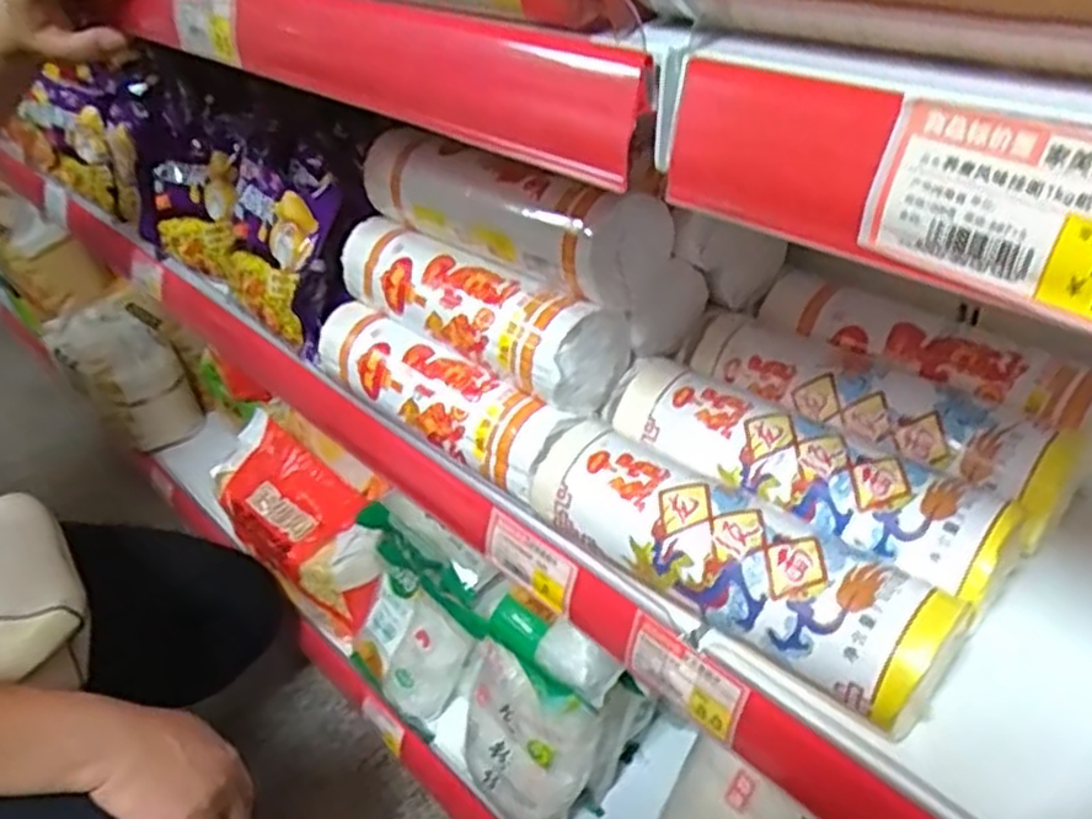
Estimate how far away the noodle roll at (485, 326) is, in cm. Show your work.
Endpoints: (341, 256), (624, 373)
Physical size ≈ 20.2 cm
Size in the image = √((624 - 341)² + (373 - 256)²) = 306 px
Focal length ≈ 840 px
Distance from the camera = focal length × physical size / size in the image = 840 × 20.2 / 306 = 55.5 cm
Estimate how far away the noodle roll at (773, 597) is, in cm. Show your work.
Endpoints: (549, 437), (939, 678)
Physical size ≈ 23.6 cm
Size in the image = √((939 - 549)² + (678 - 437)²) = 458 px
Distance from the camera = focal length × physical size / size in the image = 840 × 23.6 / 458 = 43.3 cm
